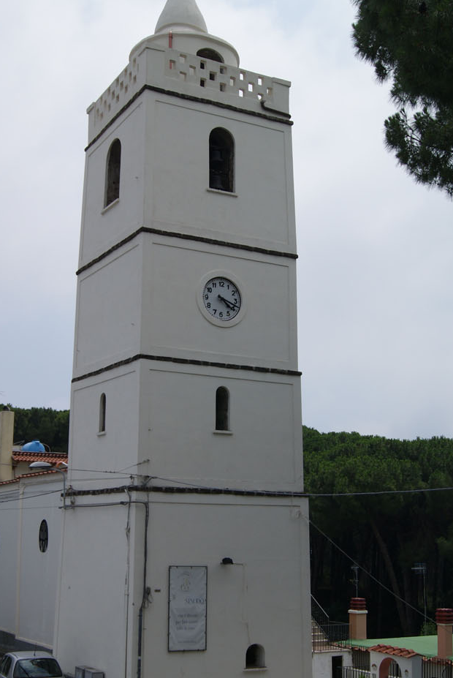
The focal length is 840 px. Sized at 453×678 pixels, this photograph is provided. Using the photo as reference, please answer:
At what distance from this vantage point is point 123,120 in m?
22.1

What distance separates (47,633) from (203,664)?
7771 mm

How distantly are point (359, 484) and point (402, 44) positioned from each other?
3575 centimetres

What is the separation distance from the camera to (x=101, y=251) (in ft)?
72.9

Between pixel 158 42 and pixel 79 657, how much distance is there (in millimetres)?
16019

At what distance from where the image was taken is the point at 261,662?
18998 mm

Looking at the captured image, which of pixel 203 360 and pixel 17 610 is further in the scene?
pixel 17 610

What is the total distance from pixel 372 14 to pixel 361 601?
30023 millimetres

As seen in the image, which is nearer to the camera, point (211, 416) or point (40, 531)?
point (211, 416)

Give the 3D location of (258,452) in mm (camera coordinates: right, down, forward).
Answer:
(768, 2744, 20305)

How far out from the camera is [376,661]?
28.0 metres

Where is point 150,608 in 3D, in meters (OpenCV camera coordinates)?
(-1.62, 5.80, 17.76)

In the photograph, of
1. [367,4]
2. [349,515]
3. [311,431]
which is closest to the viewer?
[367,4]

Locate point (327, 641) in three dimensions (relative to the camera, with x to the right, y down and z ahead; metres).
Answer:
(4.12, 12.28, 33.64)

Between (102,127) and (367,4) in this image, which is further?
(102,127)

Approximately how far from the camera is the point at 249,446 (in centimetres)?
2022

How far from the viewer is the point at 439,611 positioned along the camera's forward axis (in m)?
27.9

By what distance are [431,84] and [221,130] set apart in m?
11.6

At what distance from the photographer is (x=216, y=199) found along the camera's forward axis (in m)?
21.3

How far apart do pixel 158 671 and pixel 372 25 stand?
515 inches

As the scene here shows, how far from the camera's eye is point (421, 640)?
106 feet

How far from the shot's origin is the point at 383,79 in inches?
519

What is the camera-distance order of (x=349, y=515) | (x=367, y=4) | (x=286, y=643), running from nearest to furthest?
(x=367, y=4) < (x=286, y=643) < (x=349, y=515)
